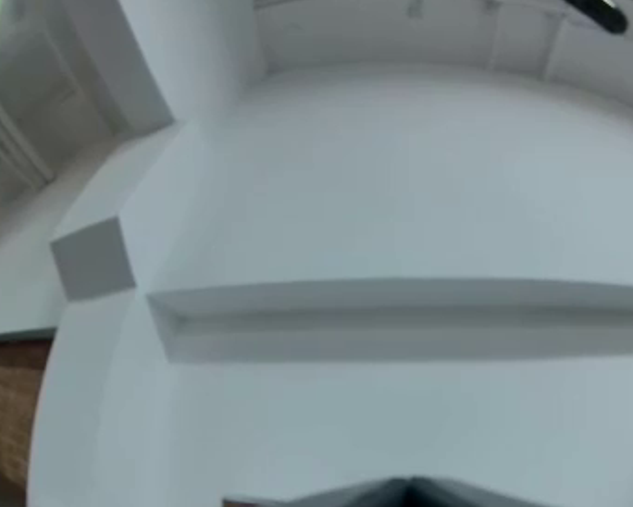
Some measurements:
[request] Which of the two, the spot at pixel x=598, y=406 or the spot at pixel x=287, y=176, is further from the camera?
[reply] spot at pixel x=287, y=176
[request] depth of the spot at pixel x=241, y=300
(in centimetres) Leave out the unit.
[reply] 77.9
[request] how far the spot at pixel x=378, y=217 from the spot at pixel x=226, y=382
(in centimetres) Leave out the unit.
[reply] 60.3
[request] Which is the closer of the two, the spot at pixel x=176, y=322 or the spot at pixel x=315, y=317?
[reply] spot at pixel x=315, y=317
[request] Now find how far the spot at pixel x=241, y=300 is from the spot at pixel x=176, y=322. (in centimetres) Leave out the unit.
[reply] 29.5
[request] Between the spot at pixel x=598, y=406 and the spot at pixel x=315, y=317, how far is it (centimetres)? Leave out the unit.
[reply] 82.9
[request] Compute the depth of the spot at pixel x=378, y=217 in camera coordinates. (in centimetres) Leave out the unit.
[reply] 73.7
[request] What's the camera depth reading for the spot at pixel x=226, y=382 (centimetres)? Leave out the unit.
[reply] 73.0
